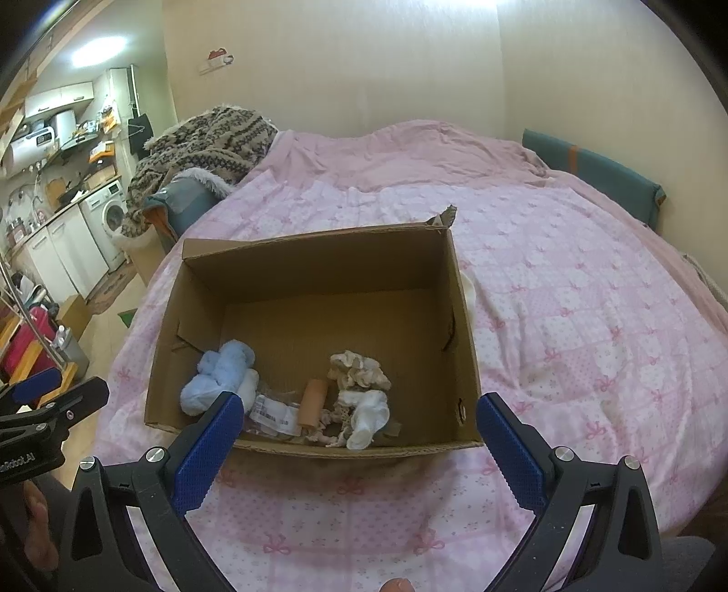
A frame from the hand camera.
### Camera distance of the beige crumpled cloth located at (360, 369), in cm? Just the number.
26.2

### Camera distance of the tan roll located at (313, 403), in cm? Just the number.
27.4

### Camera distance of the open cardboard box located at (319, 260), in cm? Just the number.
27.9

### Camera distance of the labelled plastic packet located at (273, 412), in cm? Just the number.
26.5

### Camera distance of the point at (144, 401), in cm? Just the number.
29.1

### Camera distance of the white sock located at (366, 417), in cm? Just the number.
21.2

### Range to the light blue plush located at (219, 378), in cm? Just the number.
23.1

